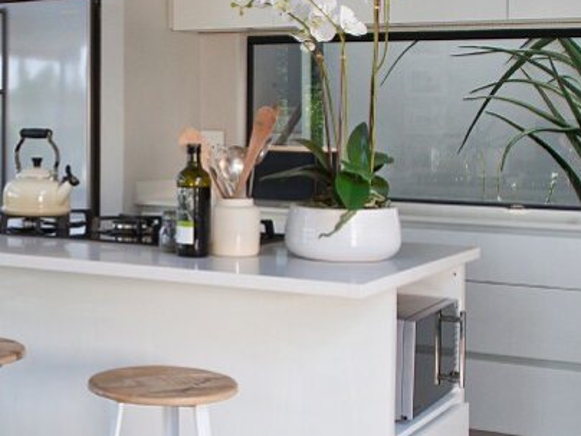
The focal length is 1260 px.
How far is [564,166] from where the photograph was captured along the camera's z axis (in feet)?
17.4

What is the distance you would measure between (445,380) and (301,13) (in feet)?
6.97

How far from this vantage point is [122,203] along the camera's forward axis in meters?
5.17

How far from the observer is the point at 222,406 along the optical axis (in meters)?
3.18

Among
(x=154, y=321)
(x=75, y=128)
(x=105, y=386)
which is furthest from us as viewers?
(x=75, y=128)

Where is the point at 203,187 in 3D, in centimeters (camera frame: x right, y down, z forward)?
(-22, -7, 311)

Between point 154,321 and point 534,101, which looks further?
point 534,101

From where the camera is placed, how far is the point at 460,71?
5.43 metres

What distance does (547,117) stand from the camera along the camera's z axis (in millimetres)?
5284

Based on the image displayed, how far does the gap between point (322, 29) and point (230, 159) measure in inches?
15.5

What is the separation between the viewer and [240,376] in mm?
3148

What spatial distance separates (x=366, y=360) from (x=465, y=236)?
1.79 m

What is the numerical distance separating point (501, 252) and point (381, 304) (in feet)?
5.78

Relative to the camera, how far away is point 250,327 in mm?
3145

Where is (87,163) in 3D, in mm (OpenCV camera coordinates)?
(-839, -227, 5147)

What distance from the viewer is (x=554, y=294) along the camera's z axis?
4.59 metres

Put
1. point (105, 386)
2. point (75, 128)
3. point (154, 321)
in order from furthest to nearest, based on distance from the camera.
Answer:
point (75, 128)
point (154, 321)
point (105, 386)

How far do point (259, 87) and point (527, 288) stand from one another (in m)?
1.76

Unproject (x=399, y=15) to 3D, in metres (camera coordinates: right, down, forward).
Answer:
(0.41, -0.78, 4.99)

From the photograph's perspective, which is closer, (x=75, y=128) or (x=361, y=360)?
(x=361, y=360)

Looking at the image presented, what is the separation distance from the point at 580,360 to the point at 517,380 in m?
0.23

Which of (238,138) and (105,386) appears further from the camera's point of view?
(238,138)

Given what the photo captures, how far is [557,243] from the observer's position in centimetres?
458
